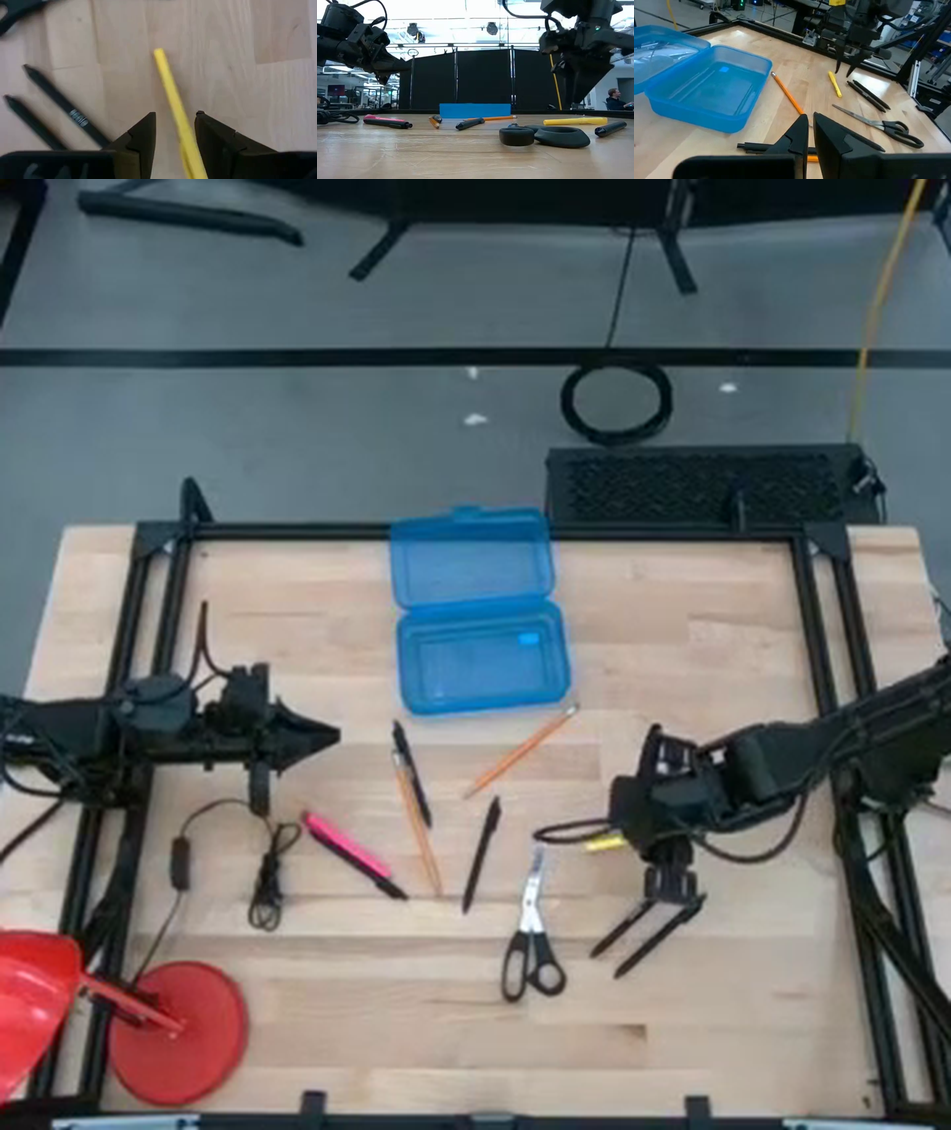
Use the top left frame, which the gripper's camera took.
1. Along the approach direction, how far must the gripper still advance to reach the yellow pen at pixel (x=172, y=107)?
2.7 centimetres.
